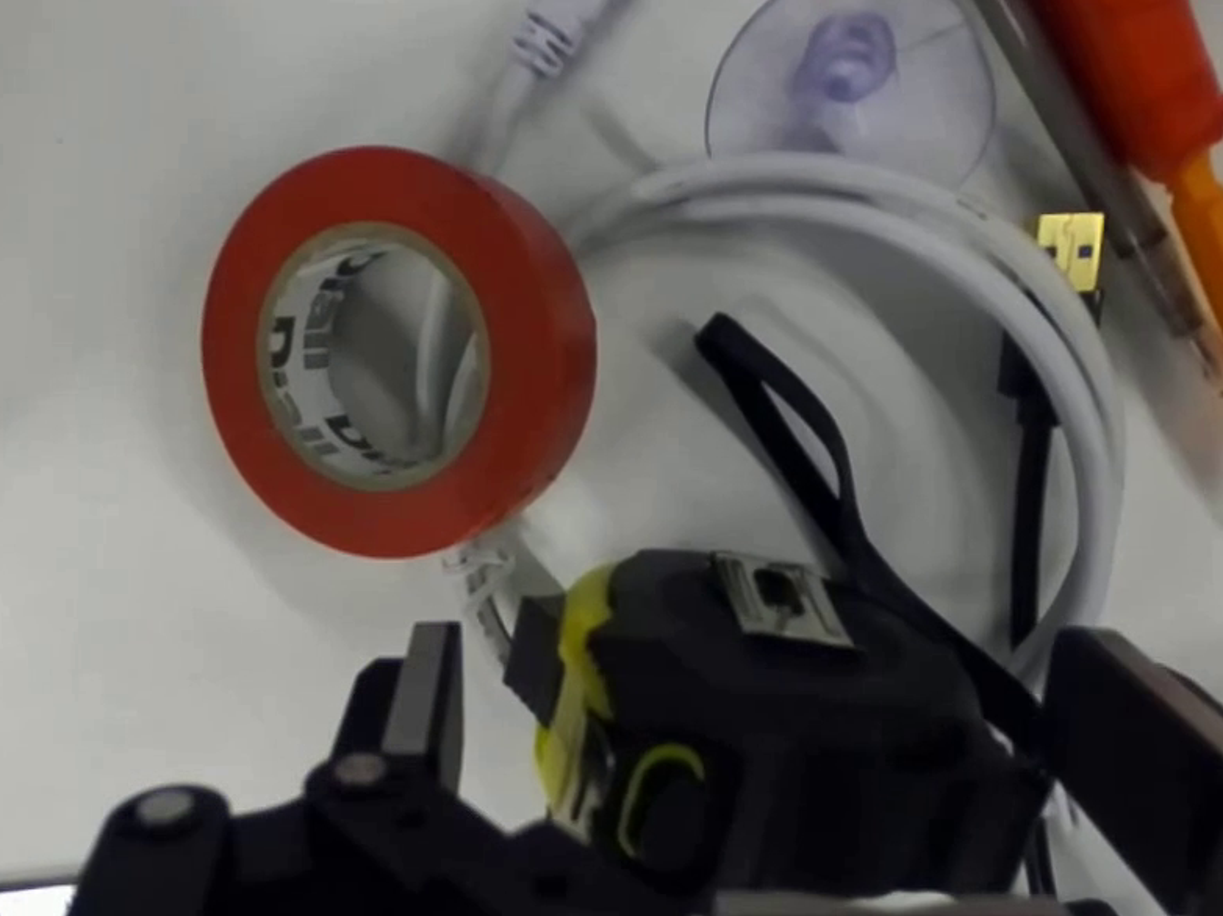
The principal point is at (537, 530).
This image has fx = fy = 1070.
how far is the black tape measure from the camera along each axis (x right, y down, z forward)? give three numbers in inches.
[1.2, 1.1, 5.4]
The camera defines the axes x right, y down, z forward. What's the position of the round red tape roll relative to it in inches?
[-1.0, -2.0, 6.6]
Taking the camera as the origin, where is the suction cup? Express it as x, y, z in inches along x right, y down, z forward.
[2.1, -3.0, 7.0]
